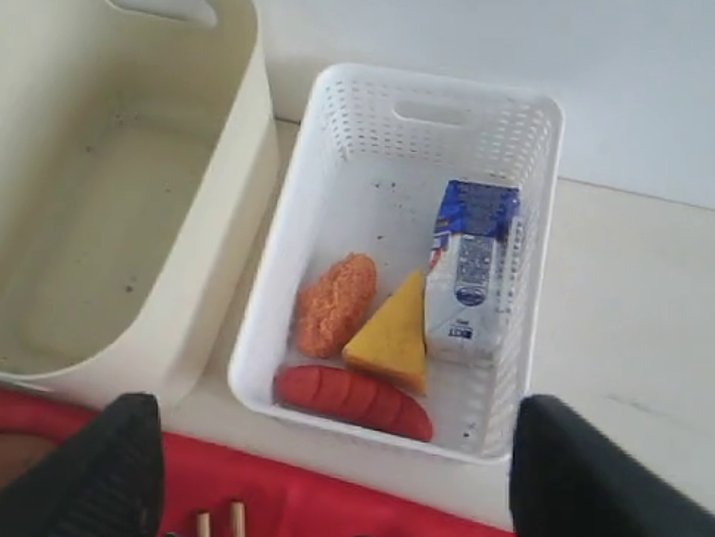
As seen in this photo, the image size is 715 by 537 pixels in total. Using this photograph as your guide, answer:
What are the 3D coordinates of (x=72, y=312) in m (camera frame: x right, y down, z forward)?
(-0.187, 0.029, 0.476)

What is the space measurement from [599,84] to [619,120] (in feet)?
0.11

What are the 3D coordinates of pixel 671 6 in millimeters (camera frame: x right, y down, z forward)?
(143, -120, 337)

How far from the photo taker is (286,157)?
20.11 inches

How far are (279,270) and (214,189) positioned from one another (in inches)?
2.65

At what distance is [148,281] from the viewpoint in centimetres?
48.1

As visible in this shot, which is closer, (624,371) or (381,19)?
(381,19)

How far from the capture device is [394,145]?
49.0 centimetres

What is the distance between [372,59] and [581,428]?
0.36 meters

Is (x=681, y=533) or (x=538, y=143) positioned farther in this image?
(x=538, y=143)

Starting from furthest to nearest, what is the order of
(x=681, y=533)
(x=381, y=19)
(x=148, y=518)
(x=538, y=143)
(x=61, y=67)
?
(x=61, y=67)
(x=538, y=143)
(x=381, y=19)
(x=148, y=518)
(x=681, y=533)

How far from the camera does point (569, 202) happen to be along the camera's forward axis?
48.8 centimetres

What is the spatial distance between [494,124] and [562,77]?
54 millimetres

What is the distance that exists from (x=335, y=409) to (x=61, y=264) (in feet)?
0.71

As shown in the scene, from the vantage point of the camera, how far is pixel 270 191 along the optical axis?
49.1 cm

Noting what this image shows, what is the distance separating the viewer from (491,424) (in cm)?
42.8

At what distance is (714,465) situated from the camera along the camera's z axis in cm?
42.3

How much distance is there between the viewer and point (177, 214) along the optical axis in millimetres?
499

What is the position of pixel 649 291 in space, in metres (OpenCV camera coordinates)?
(0.181, 0.014, 0.462)

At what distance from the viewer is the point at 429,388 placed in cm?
44.4

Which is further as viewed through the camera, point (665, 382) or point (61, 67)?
point (61, 67)

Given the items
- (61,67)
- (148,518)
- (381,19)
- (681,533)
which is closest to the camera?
(681,533)

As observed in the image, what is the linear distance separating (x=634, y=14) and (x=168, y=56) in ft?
0.95
